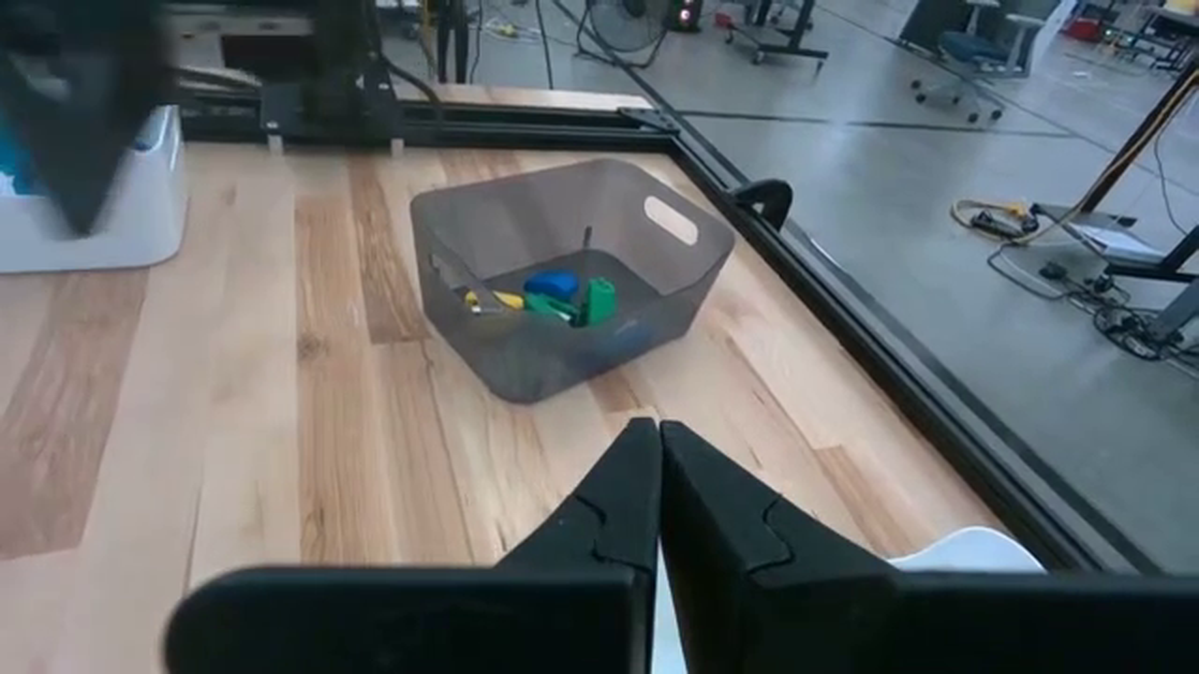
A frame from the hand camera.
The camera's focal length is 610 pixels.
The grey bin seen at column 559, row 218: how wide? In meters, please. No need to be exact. 0.22m wide.
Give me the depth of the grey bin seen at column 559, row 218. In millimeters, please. Estimated at 490mm.
